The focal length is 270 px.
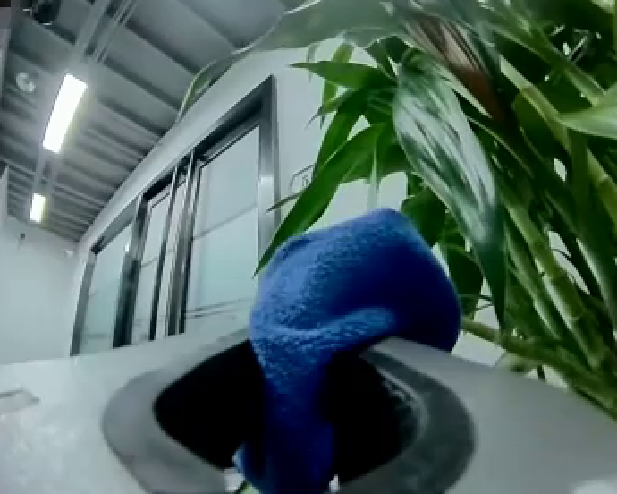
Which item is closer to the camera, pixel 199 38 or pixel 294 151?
pixel 294 151

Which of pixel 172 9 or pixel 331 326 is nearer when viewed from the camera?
pixel 331 326

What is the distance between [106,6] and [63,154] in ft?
7.409

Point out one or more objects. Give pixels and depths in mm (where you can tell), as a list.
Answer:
- blue cloth (340, 310): 96 mm
- potted plant (582, 181)

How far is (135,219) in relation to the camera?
7.293 feet

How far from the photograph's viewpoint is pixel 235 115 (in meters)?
1.524

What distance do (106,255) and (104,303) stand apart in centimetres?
81.2

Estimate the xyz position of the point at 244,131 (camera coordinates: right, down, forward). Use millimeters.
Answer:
(-396, -696, 1515)

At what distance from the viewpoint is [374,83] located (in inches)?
12.76

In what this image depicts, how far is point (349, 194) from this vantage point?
848 millimetres

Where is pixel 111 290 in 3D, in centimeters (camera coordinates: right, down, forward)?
(-203.1, 53.5, 248.3)

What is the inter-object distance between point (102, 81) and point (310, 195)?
9.370ft

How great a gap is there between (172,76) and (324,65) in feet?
8.006

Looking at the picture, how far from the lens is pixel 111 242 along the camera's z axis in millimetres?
3018

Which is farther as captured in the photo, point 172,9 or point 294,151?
point 172,9

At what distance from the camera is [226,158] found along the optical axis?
1561 millimetres

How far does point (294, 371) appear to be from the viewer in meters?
0.089

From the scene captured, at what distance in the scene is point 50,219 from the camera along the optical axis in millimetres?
3764
